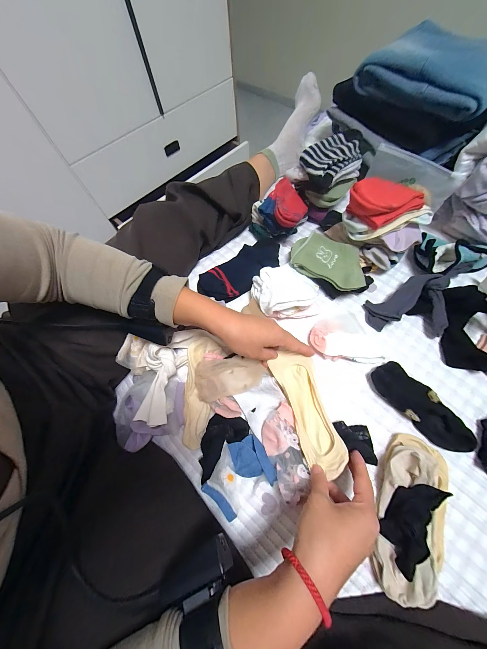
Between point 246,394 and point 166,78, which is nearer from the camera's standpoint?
point 246,394

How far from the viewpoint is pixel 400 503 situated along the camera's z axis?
0.28 meters

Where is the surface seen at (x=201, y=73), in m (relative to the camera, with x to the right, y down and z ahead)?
(-0.180, -1.067, 0.960)

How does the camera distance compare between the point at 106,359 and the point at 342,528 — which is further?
the point at 106,359

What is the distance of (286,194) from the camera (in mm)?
459

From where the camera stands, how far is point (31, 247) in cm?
23.2

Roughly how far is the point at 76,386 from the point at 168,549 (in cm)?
25.2

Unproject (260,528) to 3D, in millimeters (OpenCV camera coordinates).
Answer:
(23, 278, 308)

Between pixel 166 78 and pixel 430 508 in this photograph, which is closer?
pixel 430 508

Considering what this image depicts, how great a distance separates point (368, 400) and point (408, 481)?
11.0 cm

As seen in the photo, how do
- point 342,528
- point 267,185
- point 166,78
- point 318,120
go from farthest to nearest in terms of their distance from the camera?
point 166,78
point 318,120
point 267,185
point 342,528

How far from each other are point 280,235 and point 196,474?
1.557 ft

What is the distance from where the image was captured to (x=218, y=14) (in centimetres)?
70.3

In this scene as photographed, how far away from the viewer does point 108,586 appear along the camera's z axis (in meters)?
0.24

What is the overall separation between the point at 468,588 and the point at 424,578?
7.9 centimetres

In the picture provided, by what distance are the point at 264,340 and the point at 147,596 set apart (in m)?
0.30

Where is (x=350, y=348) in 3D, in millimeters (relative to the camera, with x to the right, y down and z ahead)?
(177, 39, 374)

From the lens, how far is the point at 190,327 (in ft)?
1.30

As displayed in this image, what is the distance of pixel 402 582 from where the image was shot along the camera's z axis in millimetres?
263

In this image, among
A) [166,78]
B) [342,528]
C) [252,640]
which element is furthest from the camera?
[166,78]

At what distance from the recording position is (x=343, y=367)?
381mm

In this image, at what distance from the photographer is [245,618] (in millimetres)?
185

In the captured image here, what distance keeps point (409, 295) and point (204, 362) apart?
1.225 ft
